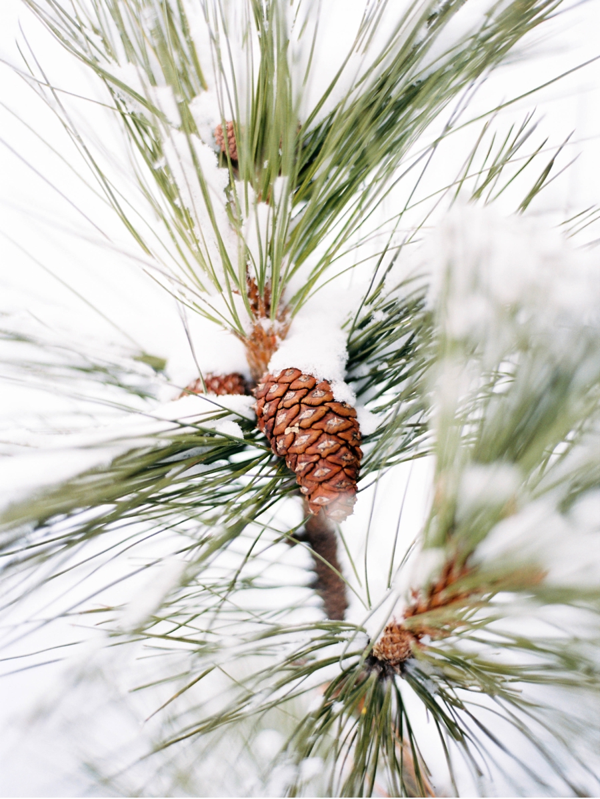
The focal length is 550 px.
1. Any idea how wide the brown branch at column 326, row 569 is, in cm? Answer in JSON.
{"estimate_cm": 1.4}
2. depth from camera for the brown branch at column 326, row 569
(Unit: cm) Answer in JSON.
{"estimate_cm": 30.4}
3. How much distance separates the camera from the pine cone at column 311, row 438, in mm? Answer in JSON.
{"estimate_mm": 229}
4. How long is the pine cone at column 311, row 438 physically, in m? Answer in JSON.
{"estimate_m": 0.066}
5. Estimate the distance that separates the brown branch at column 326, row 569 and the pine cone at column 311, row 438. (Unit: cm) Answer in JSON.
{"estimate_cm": 10.8}
